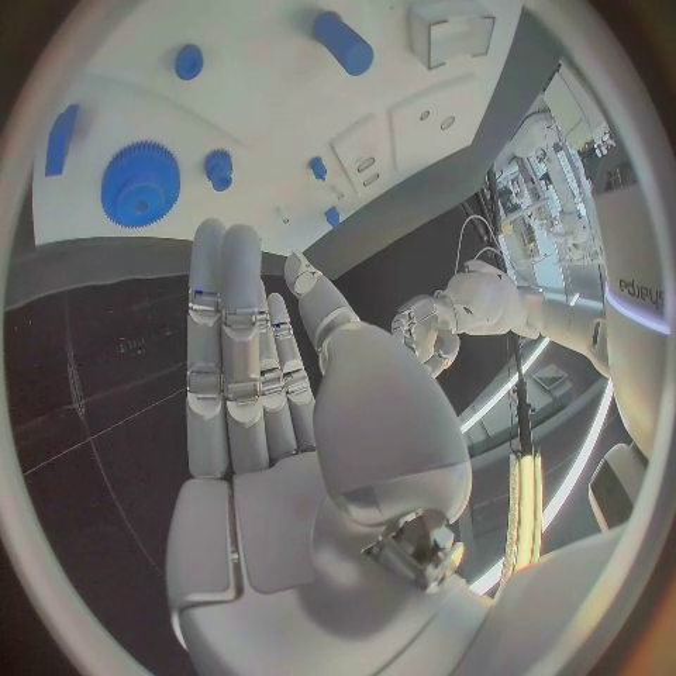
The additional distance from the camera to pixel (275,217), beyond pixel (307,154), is 7 cm.
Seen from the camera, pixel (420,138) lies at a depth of 17 cm.
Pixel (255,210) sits 19 cm from the camera.
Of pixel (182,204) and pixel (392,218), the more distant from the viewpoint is pixel (392,218).
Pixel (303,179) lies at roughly 19 cm from the camera.
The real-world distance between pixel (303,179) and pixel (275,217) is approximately 6 cm.
